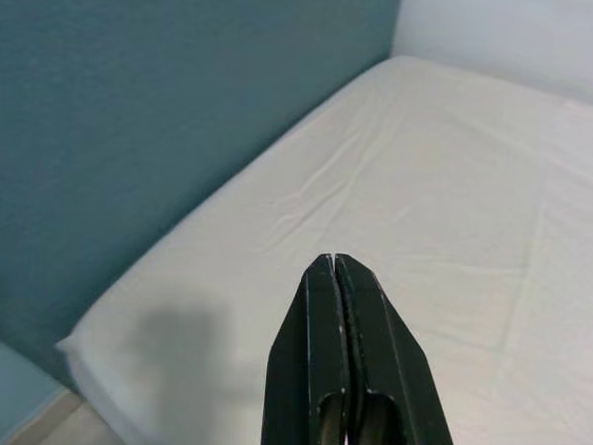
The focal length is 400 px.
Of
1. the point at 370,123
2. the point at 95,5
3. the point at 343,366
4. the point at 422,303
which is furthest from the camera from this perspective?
the point at 370,123

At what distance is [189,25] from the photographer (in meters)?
0.431

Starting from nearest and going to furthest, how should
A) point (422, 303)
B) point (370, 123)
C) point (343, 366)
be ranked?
point (343, 366)
point (422, 303)
point (370, 123)

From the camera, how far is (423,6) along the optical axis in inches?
32.89

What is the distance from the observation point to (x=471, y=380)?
0.392 metres

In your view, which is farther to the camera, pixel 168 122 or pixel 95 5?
pixel 168 122

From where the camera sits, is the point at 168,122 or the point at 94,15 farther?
the point at 168,122

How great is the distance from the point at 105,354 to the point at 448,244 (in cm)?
41.0

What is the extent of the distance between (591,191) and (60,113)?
66.5 cm

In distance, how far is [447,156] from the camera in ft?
2.041

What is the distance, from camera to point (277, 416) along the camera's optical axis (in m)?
0.066

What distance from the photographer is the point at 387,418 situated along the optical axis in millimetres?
68

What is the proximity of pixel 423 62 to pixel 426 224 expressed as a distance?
467 mm

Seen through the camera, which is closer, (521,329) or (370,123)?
(521,329)

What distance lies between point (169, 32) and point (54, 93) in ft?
0.427

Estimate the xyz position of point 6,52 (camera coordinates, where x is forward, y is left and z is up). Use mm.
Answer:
(314, 224, 132)

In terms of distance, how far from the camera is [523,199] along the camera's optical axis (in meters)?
0.558

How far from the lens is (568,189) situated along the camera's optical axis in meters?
0.570

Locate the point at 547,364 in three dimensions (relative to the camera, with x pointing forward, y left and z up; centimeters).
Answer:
(39.9, -24.7, -13.9)

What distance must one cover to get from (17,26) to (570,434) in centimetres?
56.6

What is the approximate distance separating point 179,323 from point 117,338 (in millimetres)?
65

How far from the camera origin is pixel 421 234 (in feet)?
1.692

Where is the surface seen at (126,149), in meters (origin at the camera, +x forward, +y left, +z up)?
(0.451, 0.188, 0.081)
